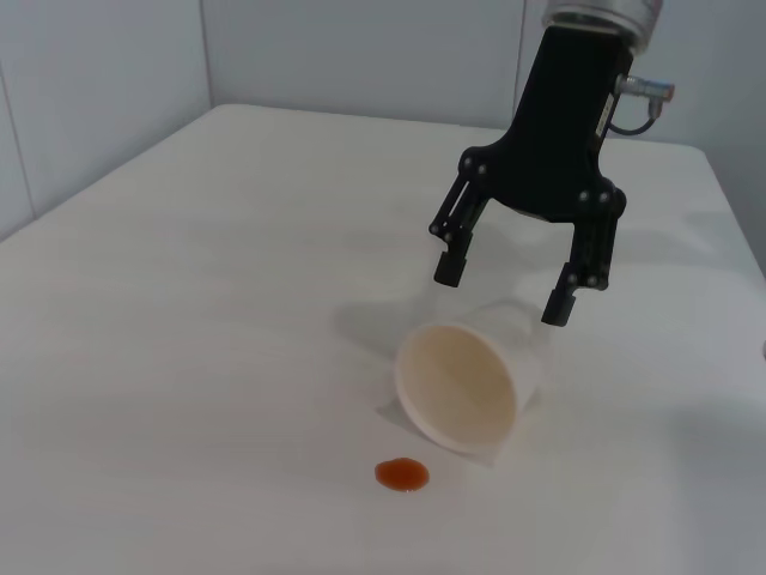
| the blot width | 1 inch |
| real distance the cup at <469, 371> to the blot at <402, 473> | 3 inches |
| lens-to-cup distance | 16 inches |
